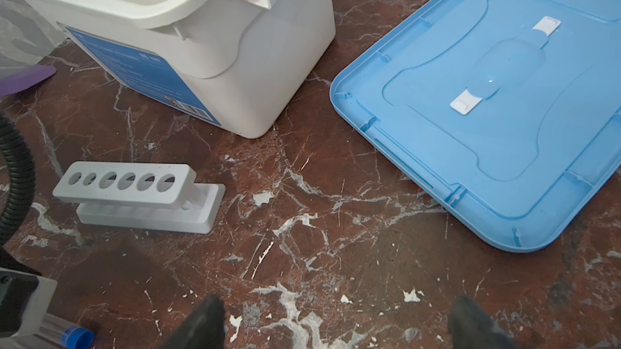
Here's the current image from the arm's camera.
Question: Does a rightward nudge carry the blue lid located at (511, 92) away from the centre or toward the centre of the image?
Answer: away from the centre

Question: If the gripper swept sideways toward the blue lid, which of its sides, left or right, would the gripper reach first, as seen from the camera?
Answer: left

